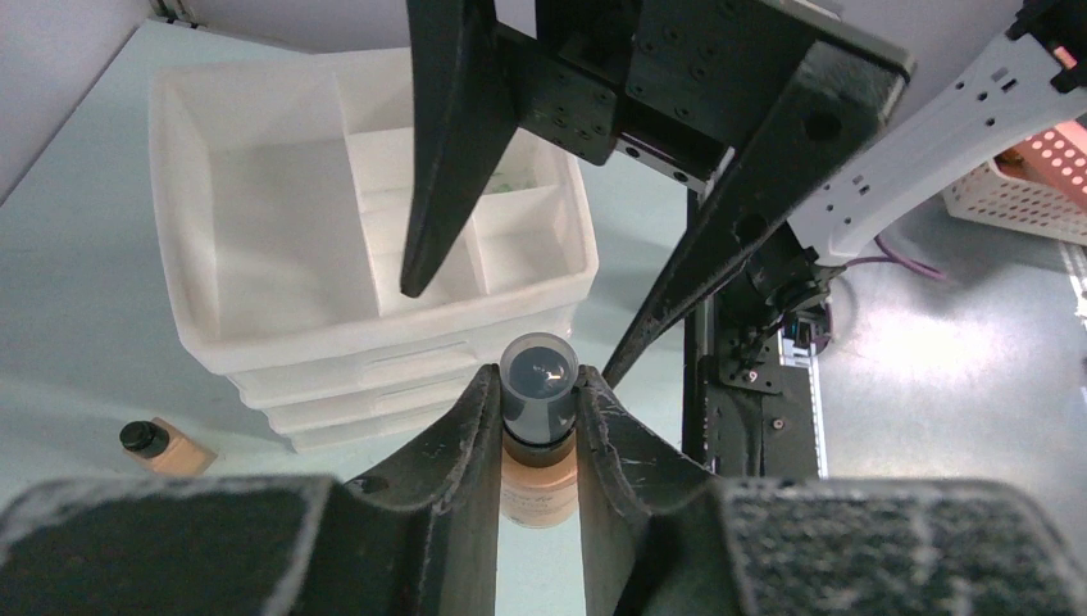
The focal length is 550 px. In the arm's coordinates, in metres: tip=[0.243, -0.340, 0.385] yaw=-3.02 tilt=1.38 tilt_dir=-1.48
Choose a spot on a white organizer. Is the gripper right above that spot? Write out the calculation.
White organizer: at (281, 135)
Going straight down, the gripper lands at: (540, 375)
Offset right in the picture ≈ -0.156 m
Offset up in the picture ≈ 0.223 m
Picture right, in the arm's axes = (cos(yaw), sin(yaw)) = (cos(-3.02), sin(-3.02)) = (-0.993, -0.121)
Picture up, in the arm's axes = (-sin(yaw), cos(yaw)) = (0.121, -0.993)
Move = offset right * picture right + offset up * picture up = -0.156 * (-0.993, -0.121) + 0.223 * (0.121, -0.993) = (0.182, -0.203) m
Target = tip + move = (0.243, -0.340) + (0.182, -0.203) = (0.425, -0.543) m
Length of the move = sqrt(0.182^2 + (-0.203)^2) = 0.273 m
Lined up (within 0.02 m)? 0.273 >= 0.02, so no
